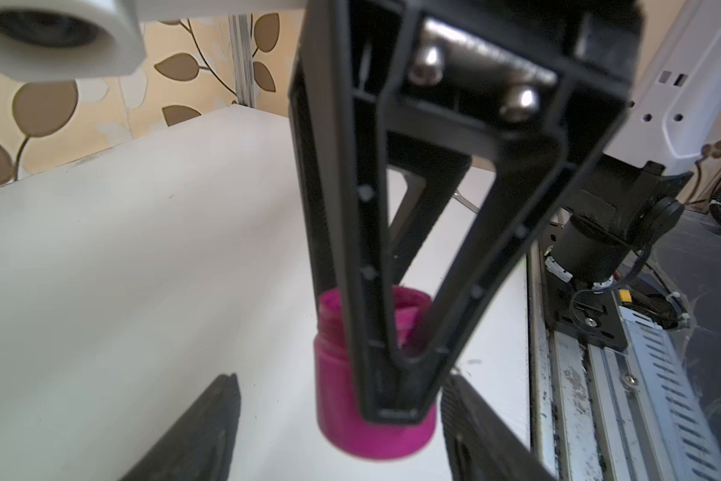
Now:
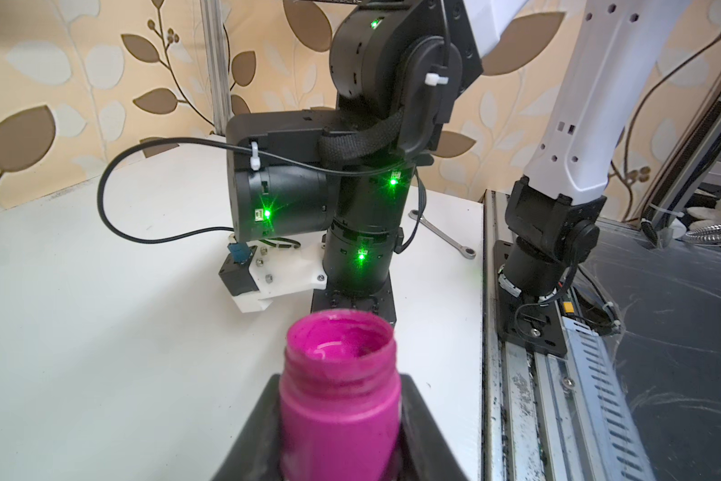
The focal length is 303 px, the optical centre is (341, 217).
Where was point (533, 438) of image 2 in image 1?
[590, 440]
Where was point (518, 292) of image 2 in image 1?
[568, 276]
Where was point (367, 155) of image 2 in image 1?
moved
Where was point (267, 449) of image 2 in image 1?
on the gripper
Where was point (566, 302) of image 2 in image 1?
[623, 291]
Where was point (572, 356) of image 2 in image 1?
[633, 351]
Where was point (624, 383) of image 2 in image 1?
[697, 385]
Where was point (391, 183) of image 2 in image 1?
moved
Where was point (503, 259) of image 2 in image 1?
[550, 240]
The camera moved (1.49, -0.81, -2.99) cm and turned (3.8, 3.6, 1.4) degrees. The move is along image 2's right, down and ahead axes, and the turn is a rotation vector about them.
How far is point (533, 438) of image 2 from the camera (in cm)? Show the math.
Match in image 1: (590, 440)
Lens distortion: small, but non-square pixels can throw off triangulation
Estimated depth ≈ 26.3 cm
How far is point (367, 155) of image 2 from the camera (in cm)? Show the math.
Match in image 1: it moved, so can't triangulate
Estimated depth ≈ 19.3 cm
